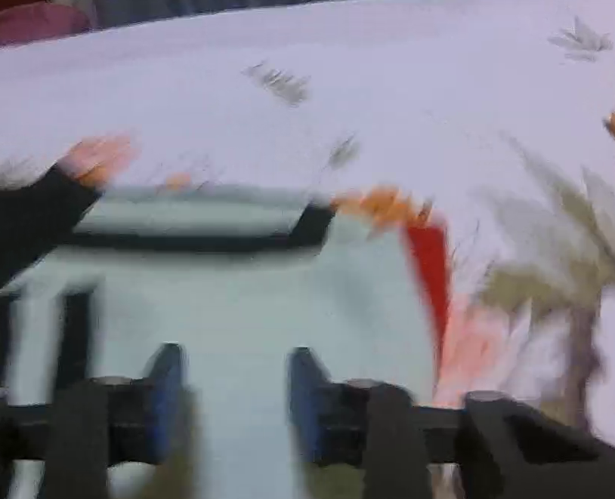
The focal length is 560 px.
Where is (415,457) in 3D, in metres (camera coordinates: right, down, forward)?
(0.016, 0.029, 0.075)

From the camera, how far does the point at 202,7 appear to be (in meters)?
1.396

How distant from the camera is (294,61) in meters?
0.371

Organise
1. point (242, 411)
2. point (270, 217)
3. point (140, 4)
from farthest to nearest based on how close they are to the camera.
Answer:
1. point (140, 4)
2. point (270, 217)
3. point (242, 411)

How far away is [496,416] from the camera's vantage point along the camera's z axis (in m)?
0.087

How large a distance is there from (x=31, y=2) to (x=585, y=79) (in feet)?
5.211

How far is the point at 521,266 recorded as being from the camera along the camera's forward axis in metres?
0.223

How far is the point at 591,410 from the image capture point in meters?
0.173

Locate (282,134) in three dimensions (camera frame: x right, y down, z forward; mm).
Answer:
(-13, -64, 308)

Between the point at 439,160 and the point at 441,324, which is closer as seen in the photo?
the point at 441,324

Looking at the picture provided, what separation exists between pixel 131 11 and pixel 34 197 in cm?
133.4

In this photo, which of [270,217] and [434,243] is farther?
[270,217]

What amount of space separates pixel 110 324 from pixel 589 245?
0.205 meters

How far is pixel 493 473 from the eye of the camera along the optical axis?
7.2 cm

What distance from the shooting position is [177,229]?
253 mm

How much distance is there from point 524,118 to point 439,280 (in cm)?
14.7

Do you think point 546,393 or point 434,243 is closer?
point 546,393

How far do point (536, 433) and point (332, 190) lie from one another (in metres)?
0.198

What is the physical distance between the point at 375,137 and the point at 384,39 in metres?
0.125

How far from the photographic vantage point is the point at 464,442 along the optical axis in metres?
0.088

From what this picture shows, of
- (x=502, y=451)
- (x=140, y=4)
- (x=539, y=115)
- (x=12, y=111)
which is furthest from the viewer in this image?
(x=140, y=4)

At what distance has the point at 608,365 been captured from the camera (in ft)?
0.604

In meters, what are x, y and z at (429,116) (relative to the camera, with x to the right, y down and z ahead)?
(0.070, -0.074, 0.307)
